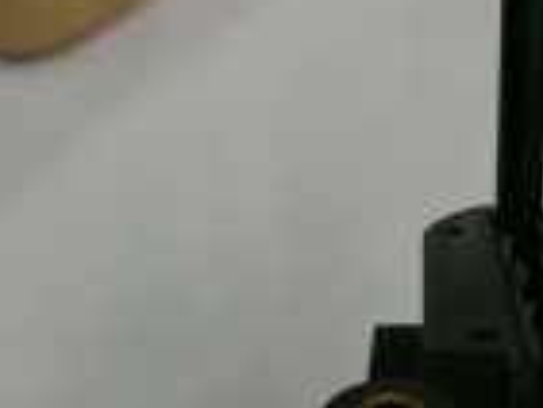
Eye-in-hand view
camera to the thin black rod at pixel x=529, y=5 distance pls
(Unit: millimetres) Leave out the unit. 97
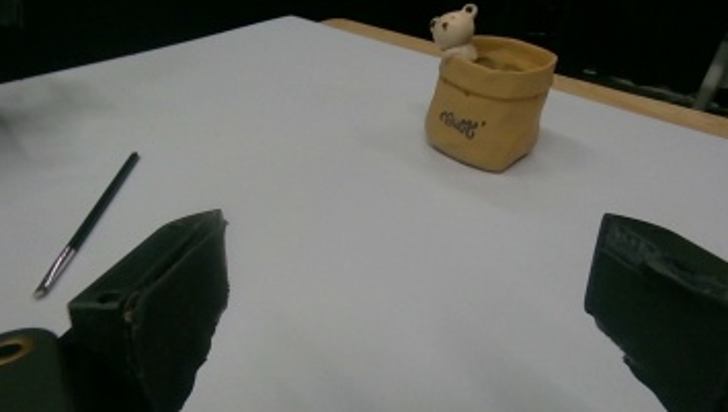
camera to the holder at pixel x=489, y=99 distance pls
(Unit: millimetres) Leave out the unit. 297
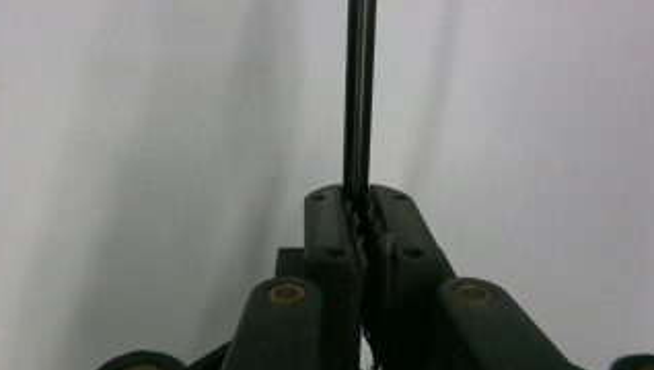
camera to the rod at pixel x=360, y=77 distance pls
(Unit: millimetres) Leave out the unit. 100
